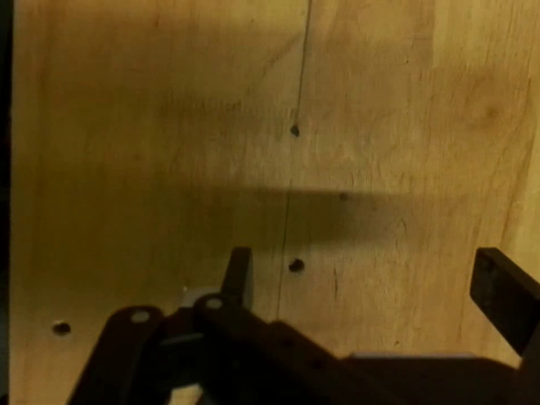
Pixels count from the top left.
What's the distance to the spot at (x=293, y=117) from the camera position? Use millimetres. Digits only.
230

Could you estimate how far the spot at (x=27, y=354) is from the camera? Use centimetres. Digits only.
22.6

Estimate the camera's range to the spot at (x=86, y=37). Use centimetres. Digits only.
20.8

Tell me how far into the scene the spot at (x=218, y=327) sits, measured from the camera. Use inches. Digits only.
4.1

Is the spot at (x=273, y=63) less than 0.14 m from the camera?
No

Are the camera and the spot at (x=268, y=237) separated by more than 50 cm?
No

